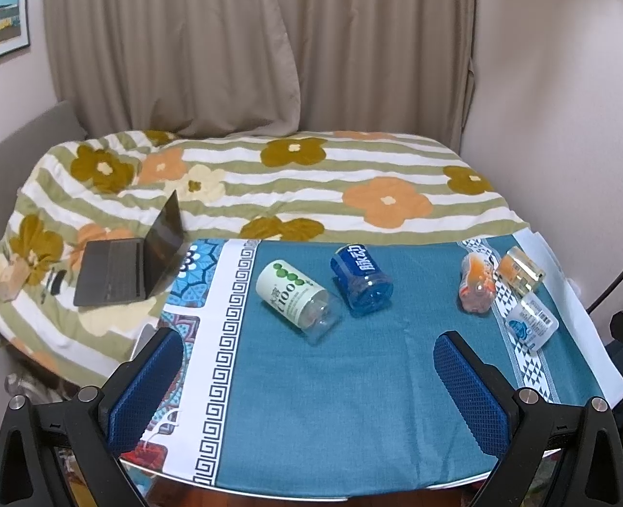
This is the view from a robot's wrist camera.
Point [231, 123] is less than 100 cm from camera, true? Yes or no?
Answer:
No.
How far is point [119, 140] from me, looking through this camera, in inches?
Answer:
Approximately 45.2 in.
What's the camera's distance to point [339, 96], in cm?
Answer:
I'd say 134.4 cm.
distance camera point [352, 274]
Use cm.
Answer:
Estimated at 39.6 cm.
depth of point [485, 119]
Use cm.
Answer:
Close to 114.6 cm.
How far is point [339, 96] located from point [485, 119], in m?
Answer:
Just about 0.740 m.
